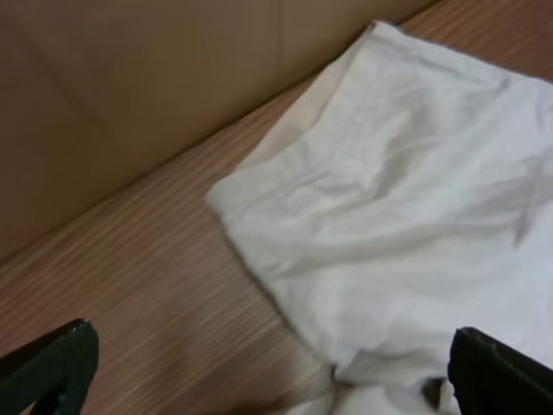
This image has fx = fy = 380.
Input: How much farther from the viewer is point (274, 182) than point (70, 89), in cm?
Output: 10.0cm
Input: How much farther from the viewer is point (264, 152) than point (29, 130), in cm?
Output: 11.6cm
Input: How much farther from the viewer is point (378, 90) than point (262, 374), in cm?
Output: 7.7cm
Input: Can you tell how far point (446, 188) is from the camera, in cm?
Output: 30.6cm
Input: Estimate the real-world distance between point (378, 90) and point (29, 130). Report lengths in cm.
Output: 27.3cm
